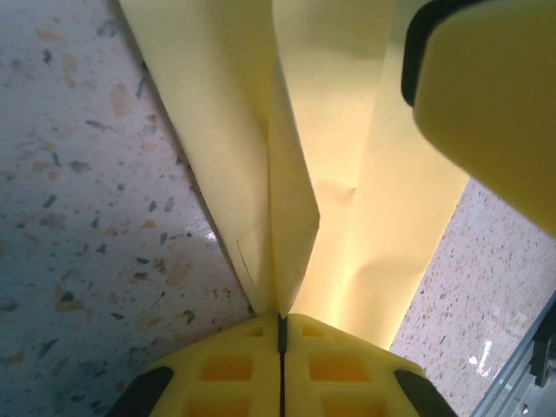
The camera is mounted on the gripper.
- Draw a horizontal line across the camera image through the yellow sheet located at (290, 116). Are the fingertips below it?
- Yes.
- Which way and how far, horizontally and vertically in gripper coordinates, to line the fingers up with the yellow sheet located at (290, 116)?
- Move 0.1 in to the right and 2.2 in up.
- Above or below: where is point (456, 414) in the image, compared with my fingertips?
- In the image, point (456, 414) is below the fingertips.
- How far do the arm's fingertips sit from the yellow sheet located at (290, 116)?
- Estimated at 2.3 in.
